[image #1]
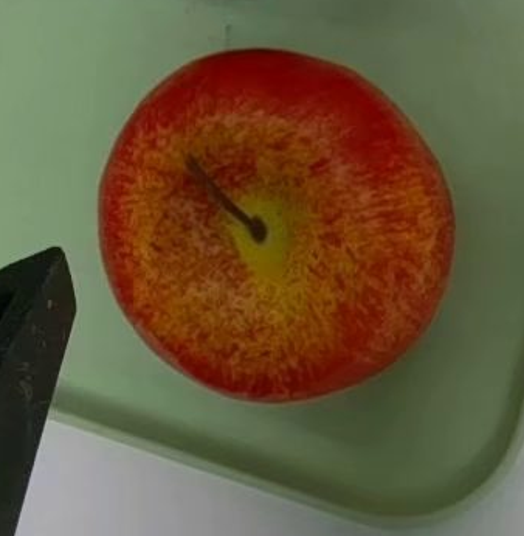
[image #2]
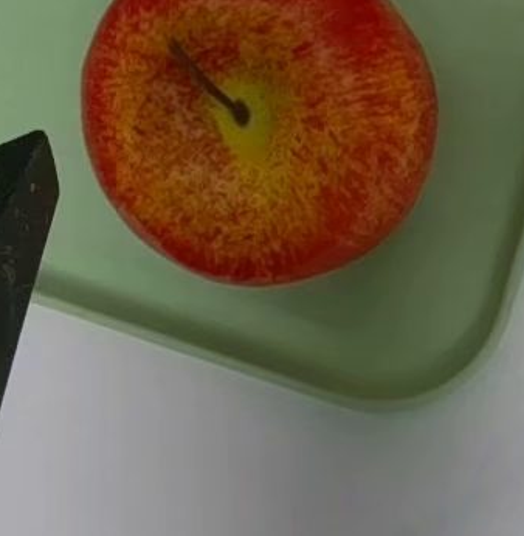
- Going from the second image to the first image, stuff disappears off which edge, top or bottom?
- bottom
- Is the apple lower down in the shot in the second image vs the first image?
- no
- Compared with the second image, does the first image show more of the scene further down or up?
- up
